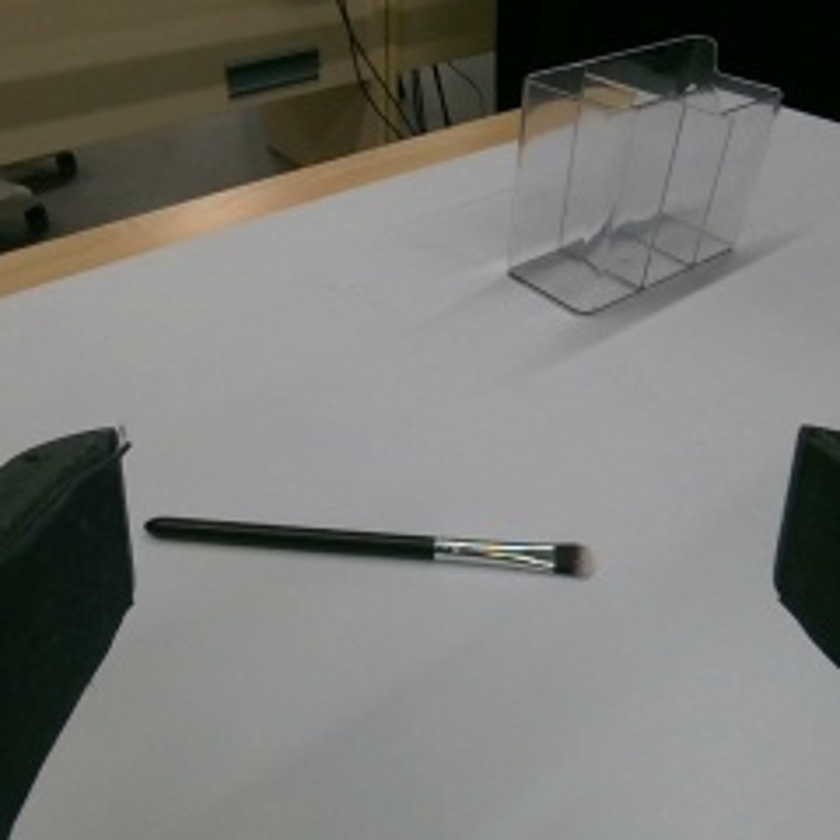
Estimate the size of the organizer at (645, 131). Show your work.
True size ~ 12.8 cm
Edge pixels: (632, 291), (656, 47)
Apparent size = sqrt((656 - 632)**2 + (291 - 47)**2) = 245 px
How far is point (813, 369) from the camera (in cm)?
33.8
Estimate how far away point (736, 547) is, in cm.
26.1
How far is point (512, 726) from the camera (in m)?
0.213
